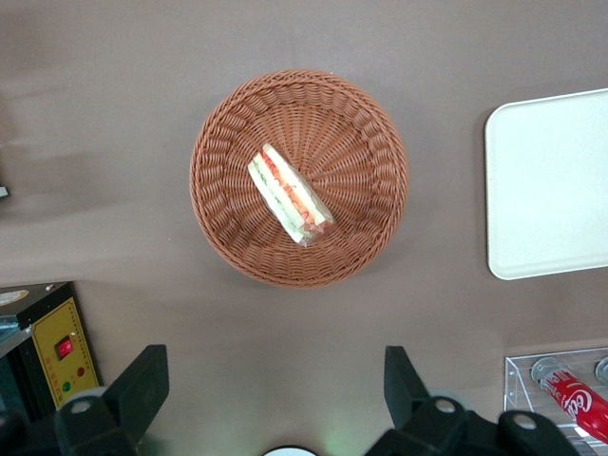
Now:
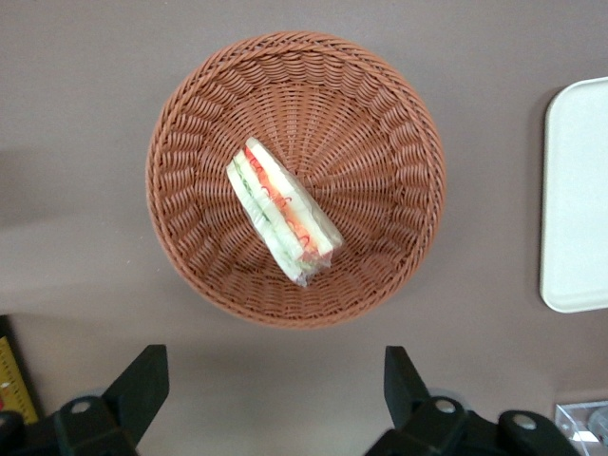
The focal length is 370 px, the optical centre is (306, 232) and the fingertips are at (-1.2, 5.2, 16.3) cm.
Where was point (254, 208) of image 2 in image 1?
[268, 194]
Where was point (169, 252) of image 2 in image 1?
[204, 228]
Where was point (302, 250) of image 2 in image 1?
[304, 221]
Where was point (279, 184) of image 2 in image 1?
[287, 176]
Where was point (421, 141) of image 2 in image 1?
[389, 146]
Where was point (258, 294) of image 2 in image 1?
[270, 262]
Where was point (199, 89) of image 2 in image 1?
[230, 109]
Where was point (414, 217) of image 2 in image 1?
[387, 202]
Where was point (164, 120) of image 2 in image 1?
[205, 130]
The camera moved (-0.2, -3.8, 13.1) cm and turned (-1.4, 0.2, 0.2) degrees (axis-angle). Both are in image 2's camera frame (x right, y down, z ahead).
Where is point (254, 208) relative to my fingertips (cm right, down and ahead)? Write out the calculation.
Same point in image 1: (268, 194)
Lens distortion: small
With the camera's turn undone = (268, 194) rotated by (1.4, -0.2, -0.2) degrees = (266, 185)
Disparity in y = 185 - 208 = -23 px
Pixels from centre = 185 - 232 = -47 px
Depth = (focal length * move down - pixels from centre * move ahead) / disparity = (370 * (-3.8) - (-47) * 13.1) / (-23) = (-1406 - (-615.7)) / (-23) = -790.3 / (-23) = 34.4 cm
Right of the camera = (x - centre x) * depth / focal length = (254 - 306) * 34.4 / 370 = -4.8 cm
Down from the camera = (y - centre y) * depth / focal length = (208 - 232) * 34.4 / 370 = -2.2 cm
Offset = (right, down, depth) - fingertips = (-4.8, -2.2, 34.4) - (-1.2, 5.2, 16.3) = (-3.6, -7.4, 18.1) cm
Between the fingers? no
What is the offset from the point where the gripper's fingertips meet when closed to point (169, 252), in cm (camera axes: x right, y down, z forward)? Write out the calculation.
Same point in image 1: (204, 228)
Lens distortion: small
With the camera's turn undone = (204, 228) rotated by (1.4, -0.2, -0.2) degrees = (203, 219)
Disparity in x = 203 - 169 = 34 px
Pixels from centre = 203 - 306 = -103 px
Depth = (focal length * move right - pixels from centre * move ahead) / disparity = (370 * (-0.2) - (-103) * 13.1) / 34 = (-74 - (-1349.3)) / 34 = 1275.3 / 34 = 37.5 cm
Right of the camera = (x - centre x) * depth / focal length = (169 - 306) * 37.5 / 370 = -13.9 cm
Down from the camera = (y - centre y) * depth / focal length = (252 - 232) * 37.5 / 370 = 2.0 cm
Offset = (right, down, depth) - fingertips = (-13.9, 2.0, 37.5) - (-1.2, 5.2, 16.3) = (-12.7, -3.2, 21.2) cm
Between the fingers? no
